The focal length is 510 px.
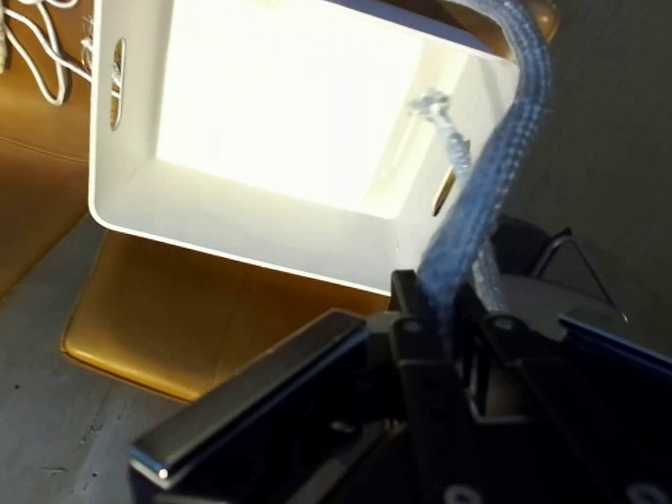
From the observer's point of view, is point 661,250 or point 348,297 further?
point 661,250

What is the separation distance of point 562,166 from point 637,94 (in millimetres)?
251

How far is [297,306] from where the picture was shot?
2.244 ft

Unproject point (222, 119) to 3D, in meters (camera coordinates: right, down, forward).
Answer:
(-0.141, -0.165, 0.642)

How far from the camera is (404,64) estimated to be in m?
0.593

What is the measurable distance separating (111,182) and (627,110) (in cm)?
131.4

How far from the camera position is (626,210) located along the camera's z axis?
1498 millimetres

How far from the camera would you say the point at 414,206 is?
65.3 cm

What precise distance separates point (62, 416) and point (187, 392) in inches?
7.43

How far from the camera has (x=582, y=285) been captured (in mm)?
1431

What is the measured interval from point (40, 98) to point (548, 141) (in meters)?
1.219

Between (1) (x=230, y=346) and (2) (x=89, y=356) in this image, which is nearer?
(2) (x=89, y=356)

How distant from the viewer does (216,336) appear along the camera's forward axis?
61.7 cm

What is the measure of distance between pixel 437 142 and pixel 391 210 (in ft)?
0.386

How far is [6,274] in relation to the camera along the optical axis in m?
0.556

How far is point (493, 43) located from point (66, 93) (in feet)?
1.690

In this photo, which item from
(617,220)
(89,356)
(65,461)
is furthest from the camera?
(617,220)

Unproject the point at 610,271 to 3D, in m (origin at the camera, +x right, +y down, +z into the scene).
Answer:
(0.862, 0.061, 1.605)

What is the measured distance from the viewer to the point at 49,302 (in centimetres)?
69.5

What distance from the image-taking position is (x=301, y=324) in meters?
0.669

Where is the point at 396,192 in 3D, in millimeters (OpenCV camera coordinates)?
(81, -79, 683)

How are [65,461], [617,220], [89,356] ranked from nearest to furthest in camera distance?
[89,356] < [65,461] < [617,220]

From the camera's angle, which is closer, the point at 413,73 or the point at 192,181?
the point at 413,73
